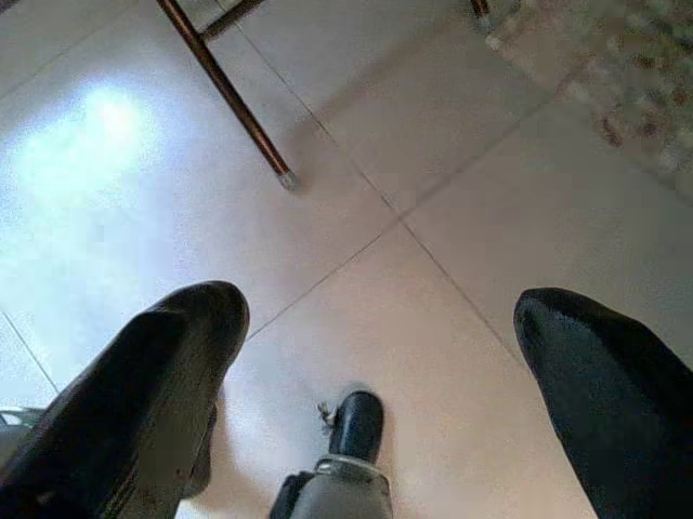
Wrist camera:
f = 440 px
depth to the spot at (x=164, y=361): 6.5cm
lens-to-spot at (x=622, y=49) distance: 72.6cm
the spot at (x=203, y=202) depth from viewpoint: 71.0cm
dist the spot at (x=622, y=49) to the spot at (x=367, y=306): 60.3cm
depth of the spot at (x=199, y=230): 70.4cm
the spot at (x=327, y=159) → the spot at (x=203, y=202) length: 21.5cm
